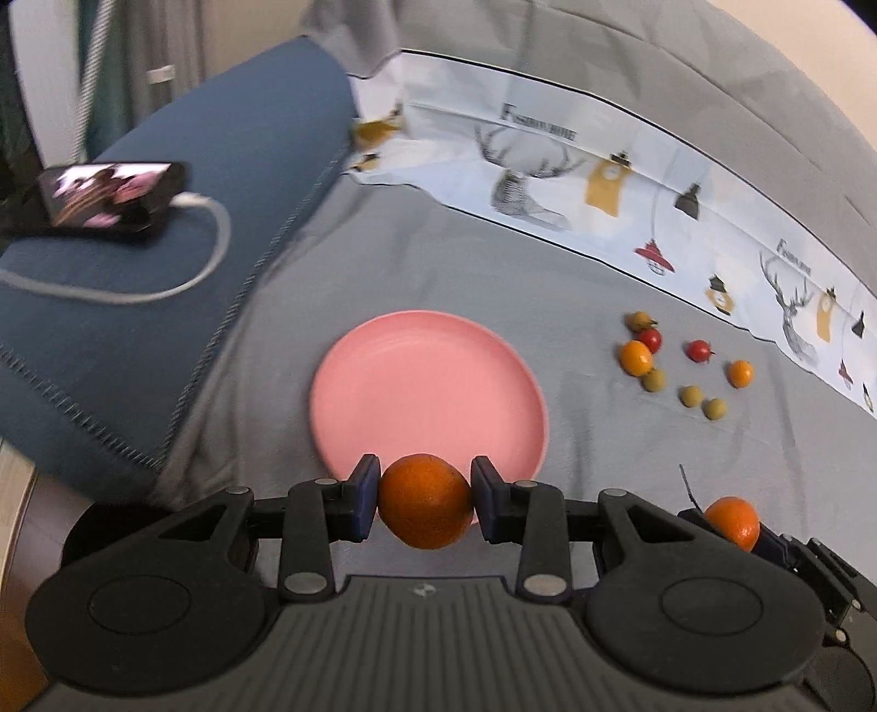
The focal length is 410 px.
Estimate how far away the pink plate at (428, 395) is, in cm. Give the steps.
Real size: about 19.8 cm
Opposite edges: (309, 394), (542, 395)
Size in the image = sqrt((542 - 309)^2 + (395 - 394)^2) = 233 px
Distance = focal length * real size / size in the image = 410 * 19.8 / 233 = 34.8 cm
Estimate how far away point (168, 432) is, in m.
0.247
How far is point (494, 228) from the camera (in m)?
0.504
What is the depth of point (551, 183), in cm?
56.2
